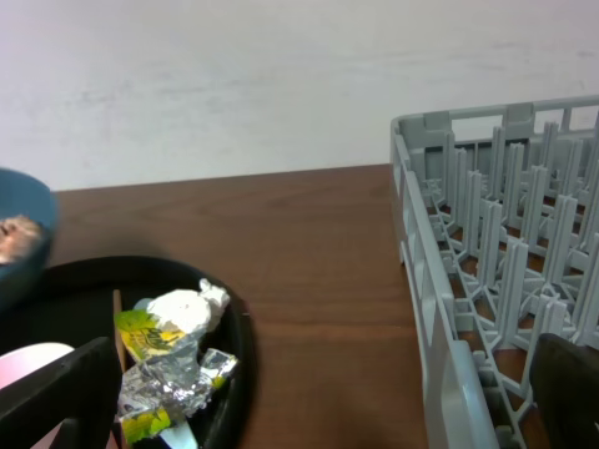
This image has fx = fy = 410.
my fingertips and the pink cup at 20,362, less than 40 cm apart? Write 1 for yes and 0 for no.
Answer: 1
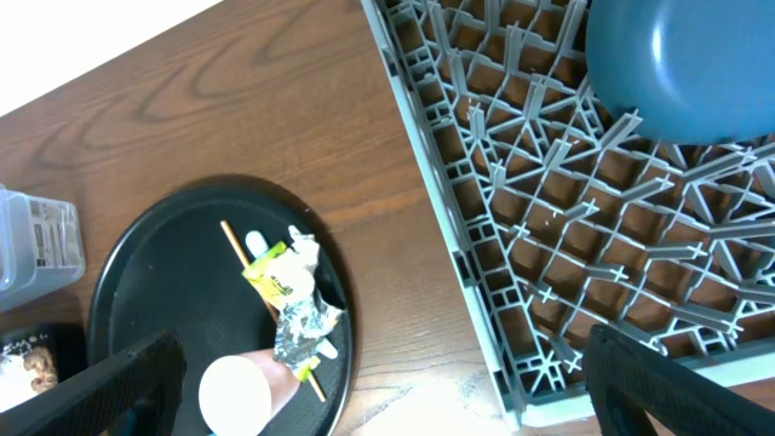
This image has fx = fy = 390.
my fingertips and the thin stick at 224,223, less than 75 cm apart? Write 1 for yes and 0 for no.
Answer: 1
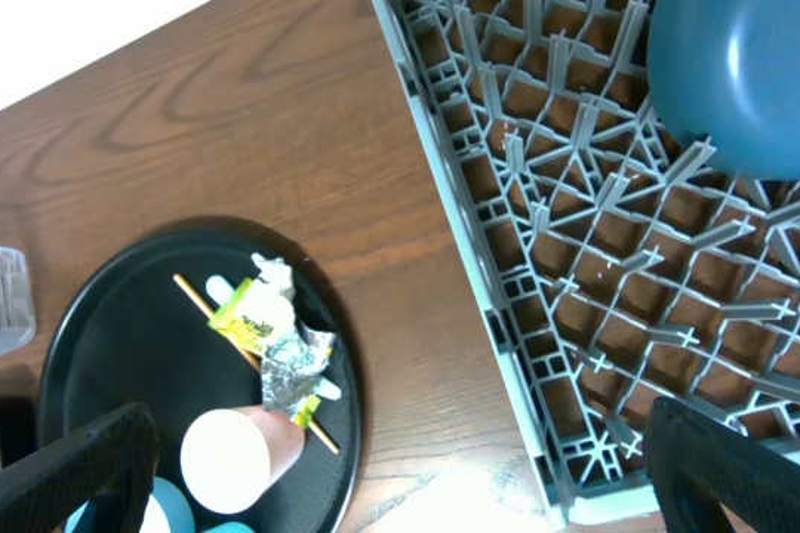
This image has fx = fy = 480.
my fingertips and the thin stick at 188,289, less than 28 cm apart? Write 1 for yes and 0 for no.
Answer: 0
